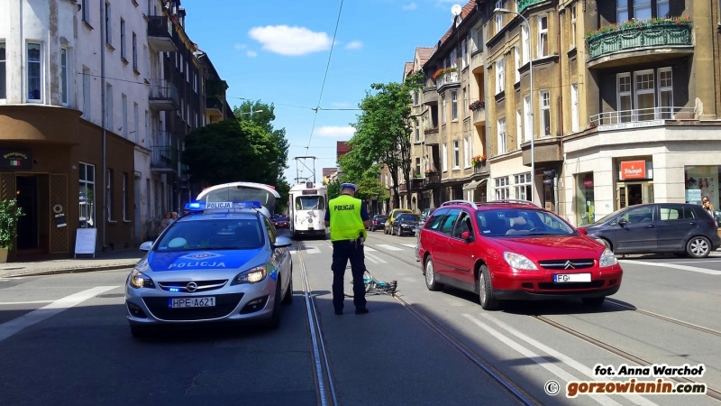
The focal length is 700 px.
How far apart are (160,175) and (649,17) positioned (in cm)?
2702

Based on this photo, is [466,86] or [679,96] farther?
[466,86]

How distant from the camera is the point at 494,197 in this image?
135 feet

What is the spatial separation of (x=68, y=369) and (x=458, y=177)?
4362 centimetres

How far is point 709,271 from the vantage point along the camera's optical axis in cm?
1504

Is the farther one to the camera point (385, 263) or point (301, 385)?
point (385, 263)

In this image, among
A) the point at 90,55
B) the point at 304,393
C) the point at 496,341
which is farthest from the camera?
the point at 90,55

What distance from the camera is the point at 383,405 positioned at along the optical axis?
548 cm

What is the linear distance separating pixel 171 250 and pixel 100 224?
62.1 ft

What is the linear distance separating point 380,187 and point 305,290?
2280 inches

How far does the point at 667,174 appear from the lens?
2622 centimetres

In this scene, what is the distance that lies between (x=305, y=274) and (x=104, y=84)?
14702 millimetres

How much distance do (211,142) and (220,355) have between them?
40095mm

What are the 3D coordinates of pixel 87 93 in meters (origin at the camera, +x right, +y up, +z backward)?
(-9.82, 3.94, -25.25)

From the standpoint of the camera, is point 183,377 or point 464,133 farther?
point 464,133

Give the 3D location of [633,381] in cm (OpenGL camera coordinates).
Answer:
(234, -153, -602)

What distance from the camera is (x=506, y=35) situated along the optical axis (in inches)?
1464

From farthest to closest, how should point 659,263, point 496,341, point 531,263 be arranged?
point 659,263 > point 531,263 > point 496,341

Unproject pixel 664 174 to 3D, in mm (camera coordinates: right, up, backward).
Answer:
(11380, 1062, -26234)

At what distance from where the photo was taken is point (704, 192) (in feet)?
87.3

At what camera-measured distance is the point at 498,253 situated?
9.58m

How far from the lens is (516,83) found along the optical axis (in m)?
35.6

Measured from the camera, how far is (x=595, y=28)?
2833 cm
